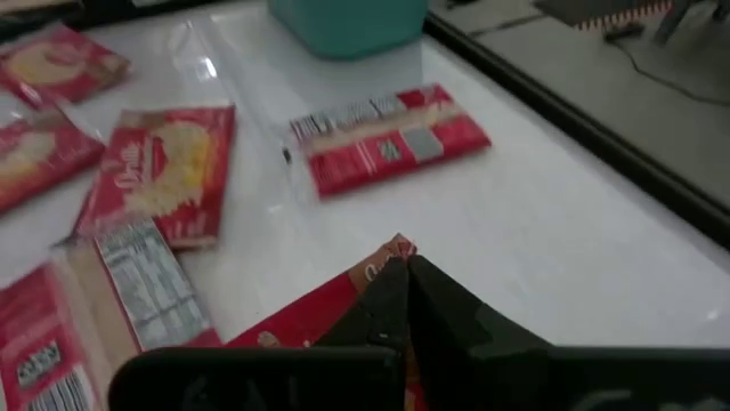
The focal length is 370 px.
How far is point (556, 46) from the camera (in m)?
2.199
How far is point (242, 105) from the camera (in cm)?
37.9
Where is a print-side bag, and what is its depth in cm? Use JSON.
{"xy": [57, 67], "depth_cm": 40.7}
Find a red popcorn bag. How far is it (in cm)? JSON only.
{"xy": [163, 176], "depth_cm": 29.7}
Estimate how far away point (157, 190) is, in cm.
28.8
